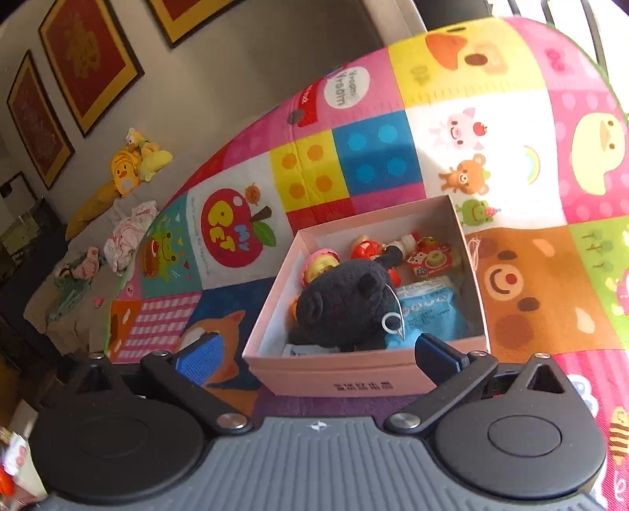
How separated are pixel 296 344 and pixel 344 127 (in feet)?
0.889

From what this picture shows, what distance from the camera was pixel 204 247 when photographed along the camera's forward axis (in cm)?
48.4

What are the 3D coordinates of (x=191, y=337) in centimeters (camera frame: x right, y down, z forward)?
(-19.5, 11.0, 41.0)

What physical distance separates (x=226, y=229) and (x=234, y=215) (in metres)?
0.031

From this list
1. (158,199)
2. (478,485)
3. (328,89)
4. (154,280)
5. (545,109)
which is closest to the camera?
(478,485)

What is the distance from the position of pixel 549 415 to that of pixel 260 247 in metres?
0.437

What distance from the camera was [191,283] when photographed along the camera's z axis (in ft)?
1.675

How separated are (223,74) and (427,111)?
1109 millimetres

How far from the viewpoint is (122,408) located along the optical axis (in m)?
0.050

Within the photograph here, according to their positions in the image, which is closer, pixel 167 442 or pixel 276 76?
pixel 167 442

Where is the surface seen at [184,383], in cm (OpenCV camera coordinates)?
(-3.8, 3.3, 7.2)

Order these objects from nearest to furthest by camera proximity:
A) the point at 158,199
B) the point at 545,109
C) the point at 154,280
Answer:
the point at 545,109 < the point at 154,280 < the point at 158,199

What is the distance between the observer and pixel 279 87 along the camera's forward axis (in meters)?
1.043

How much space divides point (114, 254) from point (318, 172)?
3.669 feet

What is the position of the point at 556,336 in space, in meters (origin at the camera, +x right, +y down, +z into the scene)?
(0.204, 0.062, 0.186)

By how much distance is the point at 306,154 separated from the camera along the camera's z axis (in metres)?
0.377

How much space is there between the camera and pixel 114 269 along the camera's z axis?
107.2 centimetres

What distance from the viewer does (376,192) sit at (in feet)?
1.208

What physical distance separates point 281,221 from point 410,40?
346 millimetres

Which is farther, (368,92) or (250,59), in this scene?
(250,59)

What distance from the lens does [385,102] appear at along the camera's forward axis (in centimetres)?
32.3

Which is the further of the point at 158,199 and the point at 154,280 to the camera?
the point at 158,199

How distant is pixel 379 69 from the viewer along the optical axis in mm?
326
